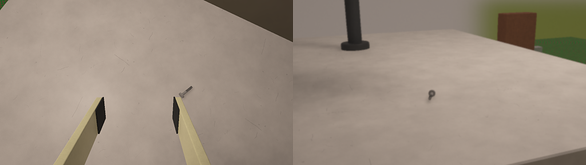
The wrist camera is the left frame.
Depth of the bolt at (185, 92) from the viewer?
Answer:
roughly 13.1 inches
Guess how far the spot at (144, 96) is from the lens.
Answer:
roughly 13.2 inches
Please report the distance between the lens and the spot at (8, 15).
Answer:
roughly 13.8 inches
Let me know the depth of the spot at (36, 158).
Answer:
roughly 11.7 inches
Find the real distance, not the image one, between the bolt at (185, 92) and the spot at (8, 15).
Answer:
roughly 15.6 inches
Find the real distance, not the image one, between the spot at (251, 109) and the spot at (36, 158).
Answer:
roughly 16.4 inches
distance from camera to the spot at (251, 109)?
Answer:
roughly 13.6 inches
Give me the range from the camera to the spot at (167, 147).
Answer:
roughly 12.5 inches
